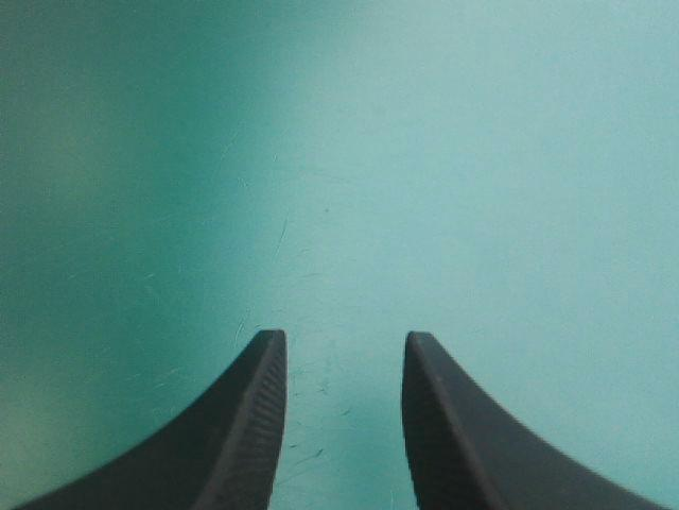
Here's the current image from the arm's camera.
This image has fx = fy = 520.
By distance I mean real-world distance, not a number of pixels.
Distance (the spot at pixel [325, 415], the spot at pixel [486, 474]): 32.9cm
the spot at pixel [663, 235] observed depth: 40.6cm
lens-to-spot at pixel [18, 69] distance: 48.6cm
